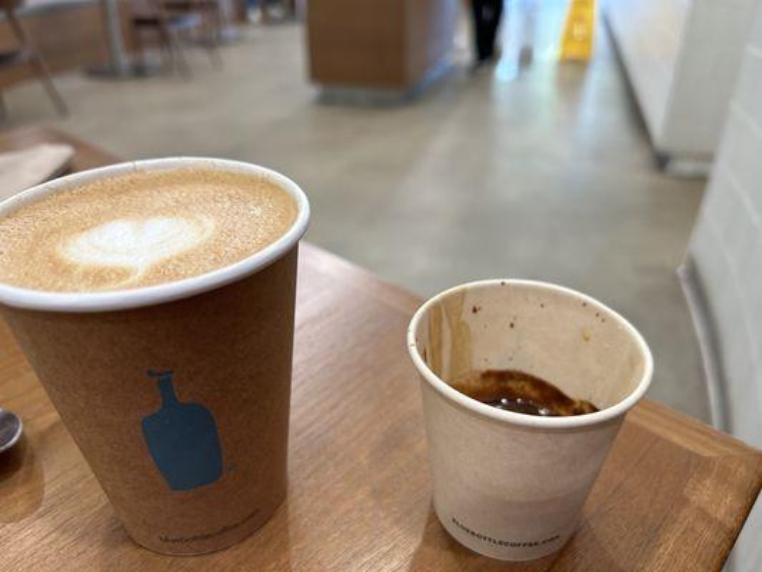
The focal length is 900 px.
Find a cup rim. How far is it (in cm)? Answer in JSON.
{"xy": [522, 416], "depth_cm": 22.8}
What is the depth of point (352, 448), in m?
0.30
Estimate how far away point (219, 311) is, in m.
0.22
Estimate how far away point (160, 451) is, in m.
0.24
